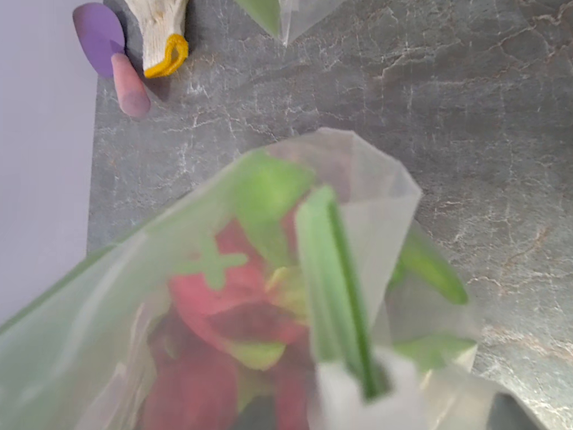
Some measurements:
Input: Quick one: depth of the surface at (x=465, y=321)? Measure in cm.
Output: about 20.3 centimetres
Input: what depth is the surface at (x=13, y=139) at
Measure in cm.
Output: about 53.8 centimetres
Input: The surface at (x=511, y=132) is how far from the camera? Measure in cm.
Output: about 17.9 centimetres
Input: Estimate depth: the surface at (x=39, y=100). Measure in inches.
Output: about 21.3 inches
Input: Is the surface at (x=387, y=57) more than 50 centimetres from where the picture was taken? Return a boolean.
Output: false
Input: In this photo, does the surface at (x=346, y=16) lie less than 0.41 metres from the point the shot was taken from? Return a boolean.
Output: true
